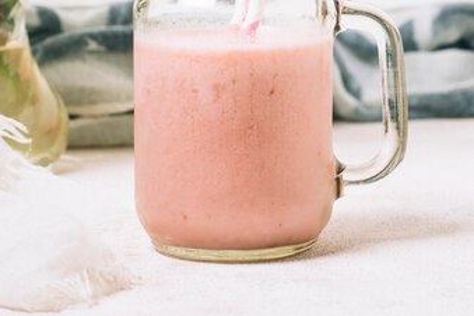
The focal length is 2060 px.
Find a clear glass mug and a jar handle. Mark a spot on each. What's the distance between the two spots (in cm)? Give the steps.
Clear glass mug: at (246, 91), depth ≈ 79.7 cm
Jar handle: at (388, 90), depth ≈ 84.4 cm
Gap across the image ≈ 5.9 cm
Depth gap = 84.4 − 79.7 = 4.7 cm
Straight-line distance = √(gap across the image² + depth gap²) = √(5.9² + 4.7²) = 7.5 cm
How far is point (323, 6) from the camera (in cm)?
83.6
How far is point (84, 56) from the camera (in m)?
1.061
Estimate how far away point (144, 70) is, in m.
0.824
